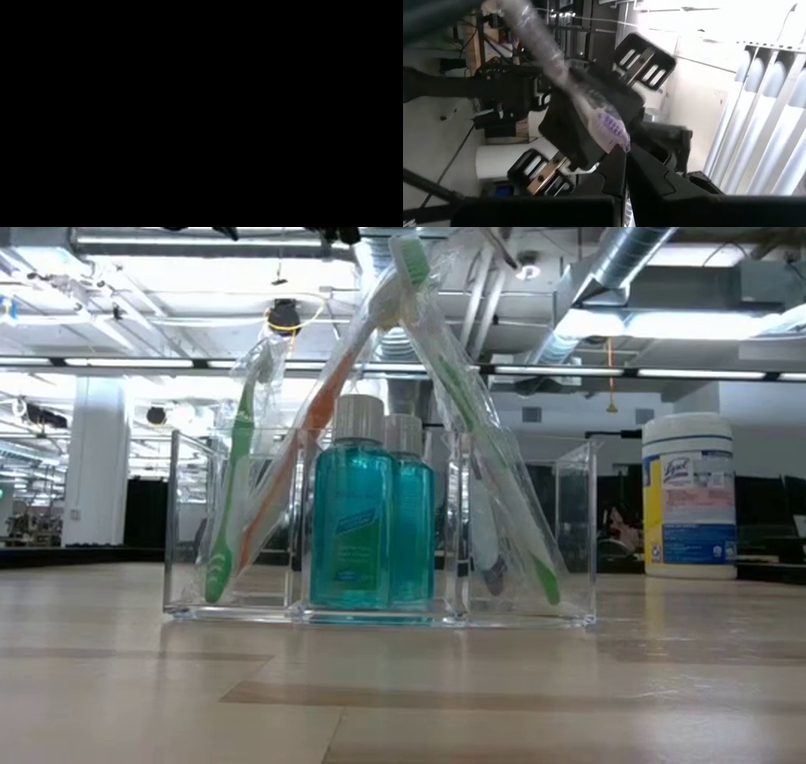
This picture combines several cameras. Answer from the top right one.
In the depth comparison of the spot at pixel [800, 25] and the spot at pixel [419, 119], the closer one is the spot at pixel [800, 25].
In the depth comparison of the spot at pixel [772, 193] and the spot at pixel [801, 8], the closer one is the spot at pixel [801, 8].
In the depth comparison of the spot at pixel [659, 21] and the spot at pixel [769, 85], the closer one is the spot at pixel [769, 85].
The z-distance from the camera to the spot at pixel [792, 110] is 1.21 m.
